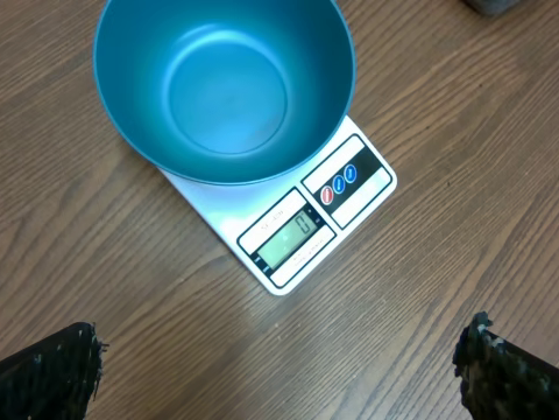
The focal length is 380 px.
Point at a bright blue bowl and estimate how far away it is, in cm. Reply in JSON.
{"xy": [225, 74], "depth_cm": 30.7}
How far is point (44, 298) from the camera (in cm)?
29.9
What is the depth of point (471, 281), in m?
0.349
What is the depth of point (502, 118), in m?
0.379
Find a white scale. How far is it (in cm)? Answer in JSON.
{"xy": [281, 219], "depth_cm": 31.3}
